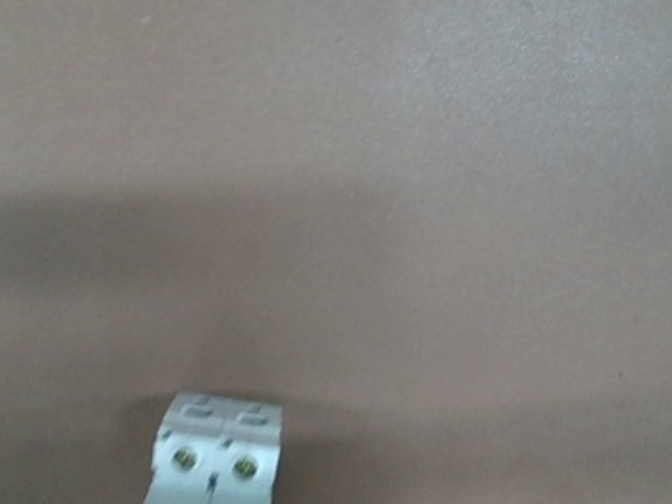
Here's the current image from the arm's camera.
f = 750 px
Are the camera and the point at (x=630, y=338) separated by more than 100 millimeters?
Yes.
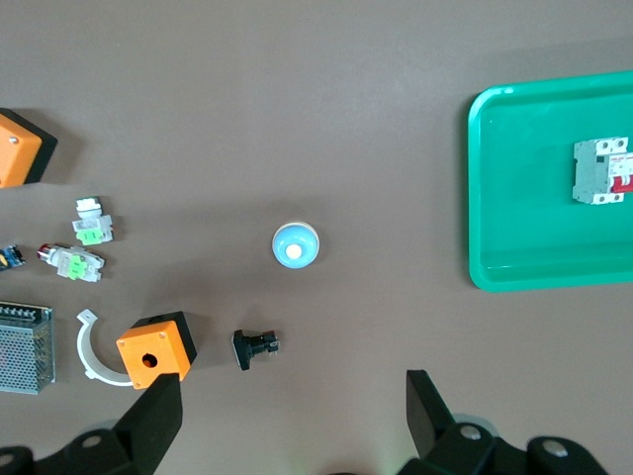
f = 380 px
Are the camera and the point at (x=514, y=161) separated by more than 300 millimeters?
Yes.
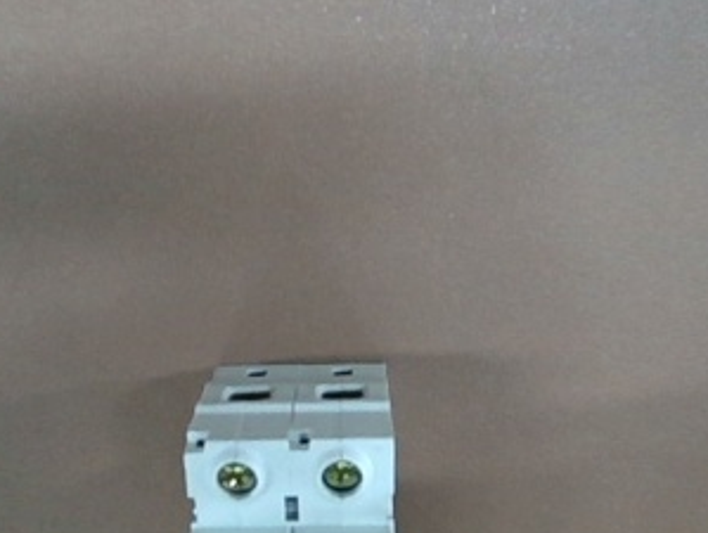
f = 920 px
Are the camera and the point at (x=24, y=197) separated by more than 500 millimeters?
No.
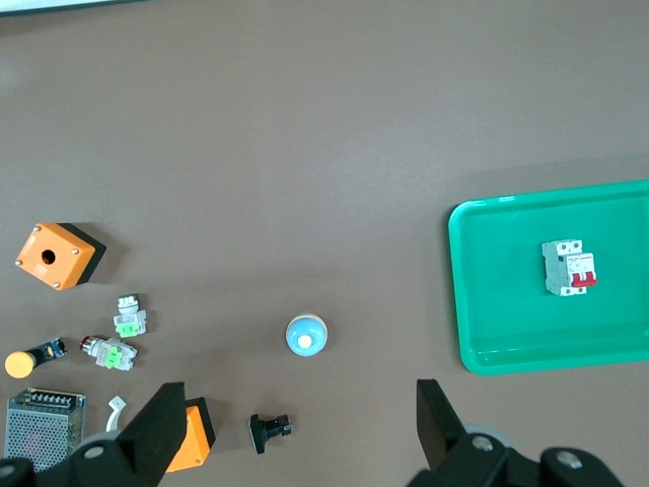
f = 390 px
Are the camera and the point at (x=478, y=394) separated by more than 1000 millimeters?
No.
